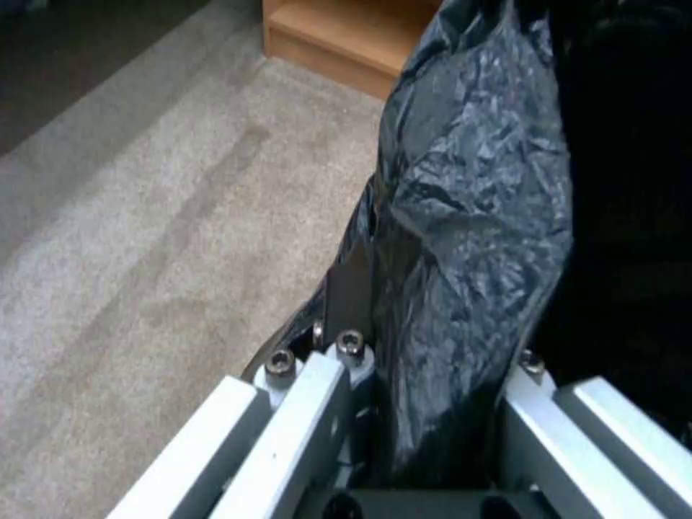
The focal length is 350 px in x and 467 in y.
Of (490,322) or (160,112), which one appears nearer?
(490,322)

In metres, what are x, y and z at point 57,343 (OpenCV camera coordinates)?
(-0.353, 0.078, 0.429)

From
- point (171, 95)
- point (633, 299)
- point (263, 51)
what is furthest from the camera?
point (263, 51)

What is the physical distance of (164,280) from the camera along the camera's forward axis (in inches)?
19.28

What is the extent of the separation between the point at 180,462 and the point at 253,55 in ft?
2.801

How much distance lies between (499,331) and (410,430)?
2.5cm

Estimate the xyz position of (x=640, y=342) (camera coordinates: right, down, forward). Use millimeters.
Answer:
(165, 35, 195)

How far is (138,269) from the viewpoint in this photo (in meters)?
0.493

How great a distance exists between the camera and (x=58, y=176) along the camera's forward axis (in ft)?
1.853

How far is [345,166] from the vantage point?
0.653 meters

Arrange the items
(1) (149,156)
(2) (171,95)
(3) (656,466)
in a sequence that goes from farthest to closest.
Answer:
(2) (171,95), (1) (149,156), (3) (656,466)

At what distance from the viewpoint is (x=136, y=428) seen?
392 mm

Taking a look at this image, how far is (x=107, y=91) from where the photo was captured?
0.688 m

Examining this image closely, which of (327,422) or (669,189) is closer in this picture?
(327,422)

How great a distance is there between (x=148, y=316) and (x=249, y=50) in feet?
1.812

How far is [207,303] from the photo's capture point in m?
0.480

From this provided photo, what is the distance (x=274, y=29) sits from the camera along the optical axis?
79.0 cm

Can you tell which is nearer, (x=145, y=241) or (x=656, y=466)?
(x=656, y=466)

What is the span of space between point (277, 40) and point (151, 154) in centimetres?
35.5

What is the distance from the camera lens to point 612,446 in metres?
0.070

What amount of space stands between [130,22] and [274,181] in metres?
0.542

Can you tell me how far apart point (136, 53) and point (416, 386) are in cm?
90.6

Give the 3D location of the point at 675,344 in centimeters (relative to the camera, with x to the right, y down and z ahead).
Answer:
(17.7, 3.5, 18.7)
